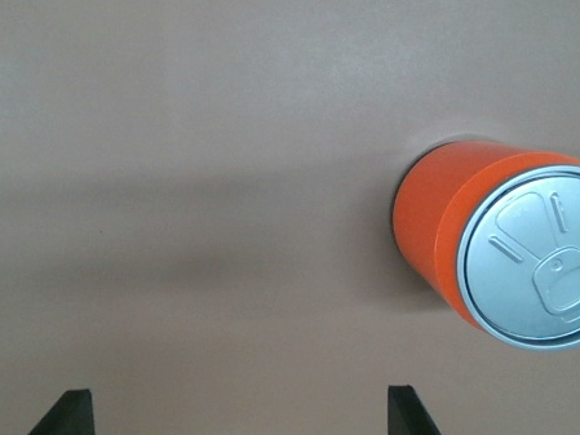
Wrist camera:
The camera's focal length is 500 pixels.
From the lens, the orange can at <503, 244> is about 16.8 inches away.
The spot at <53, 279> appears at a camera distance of 24.5 inches.
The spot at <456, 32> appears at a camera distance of 22.6 inches.
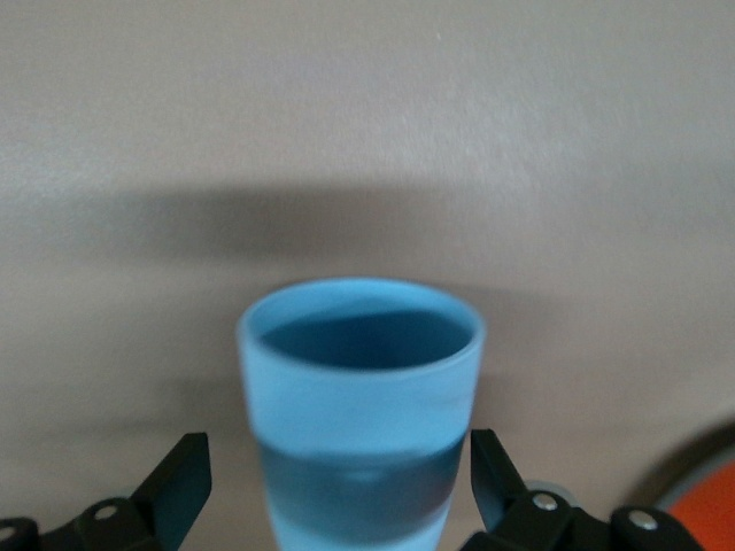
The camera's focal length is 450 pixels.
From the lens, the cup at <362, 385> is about 4.5 inches away.
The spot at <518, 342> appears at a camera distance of 6.7 inches.
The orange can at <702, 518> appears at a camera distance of 6.8 inches.
